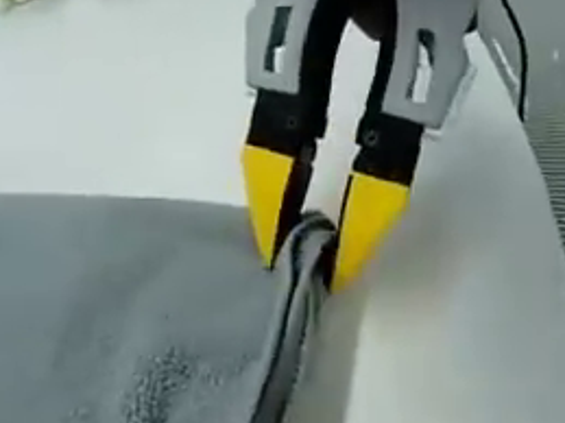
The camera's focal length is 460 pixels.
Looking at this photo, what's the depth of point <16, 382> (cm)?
14.3
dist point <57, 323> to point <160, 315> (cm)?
4.3
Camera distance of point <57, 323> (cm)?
16.3
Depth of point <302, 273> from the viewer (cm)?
17.1
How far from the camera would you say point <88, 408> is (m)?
0.135
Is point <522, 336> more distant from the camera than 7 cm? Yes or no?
Yes.
